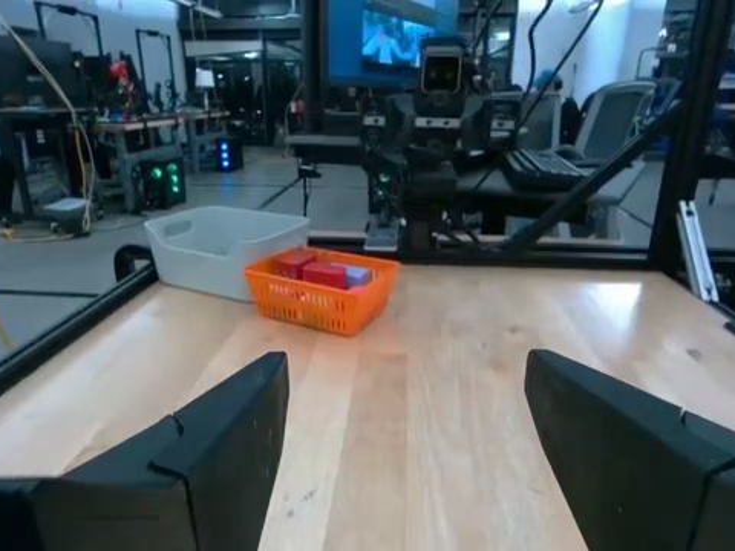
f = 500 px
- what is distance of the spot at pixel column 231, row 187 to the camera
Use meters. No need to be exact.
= 5.0
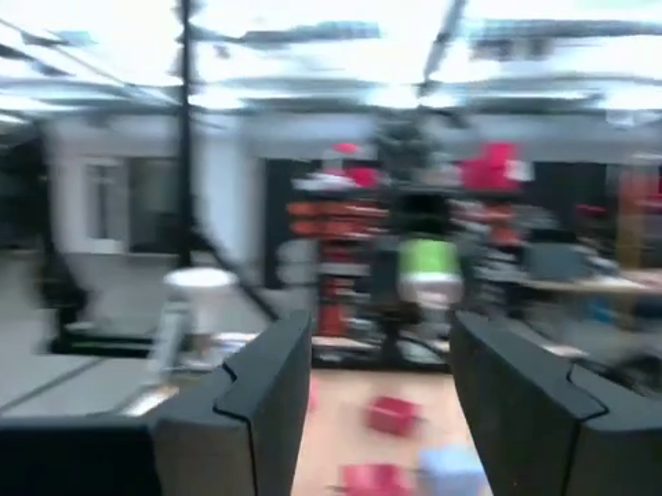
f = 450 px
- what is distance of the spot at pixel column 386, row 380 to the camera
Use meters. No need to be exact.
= 0.7
